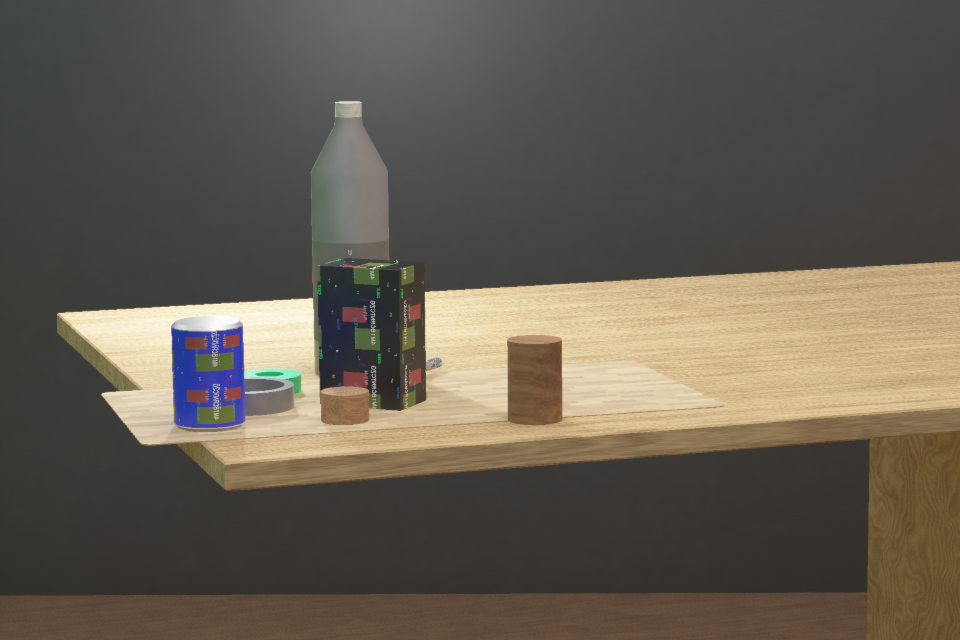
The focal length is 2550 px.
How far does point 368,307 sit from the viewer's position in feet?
8.906

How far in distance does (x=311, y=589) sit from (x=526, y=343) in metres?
2.640

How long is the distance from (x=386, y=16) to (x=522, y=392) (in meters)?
2.467

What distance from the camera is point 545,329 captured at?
324.5 centimetres

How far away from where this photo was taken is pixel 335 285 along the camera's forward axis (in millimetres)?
2727

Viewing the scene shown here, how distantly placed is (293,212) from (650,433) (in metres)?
2.529

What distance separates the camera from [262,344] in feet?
10.336

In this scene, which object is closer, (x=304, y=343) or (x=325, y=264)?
(x=325, y=264)

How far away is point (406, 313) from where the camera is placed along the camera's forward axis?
2716 millimetres

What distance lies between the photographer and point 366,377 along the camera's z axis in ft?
8.951

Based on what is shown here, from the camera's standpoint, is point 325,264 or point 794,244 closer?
point 325,264

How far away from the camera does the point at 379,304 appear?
2.709 meters

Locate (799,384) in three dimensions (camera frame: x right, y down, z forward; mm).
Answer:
(357, 72, 2856)

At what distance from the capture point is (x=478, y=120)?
502.8cm

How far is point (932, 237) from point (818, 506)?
0.586 metres

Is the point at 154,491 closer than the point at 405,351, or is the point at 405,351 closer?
the point at 405,351

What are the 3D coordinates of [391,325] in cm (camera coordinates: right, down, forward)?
(-9.4, 0.6, 270.6)

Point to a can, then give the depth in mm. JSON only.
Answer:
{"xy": [208, 373], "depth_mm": 2602}
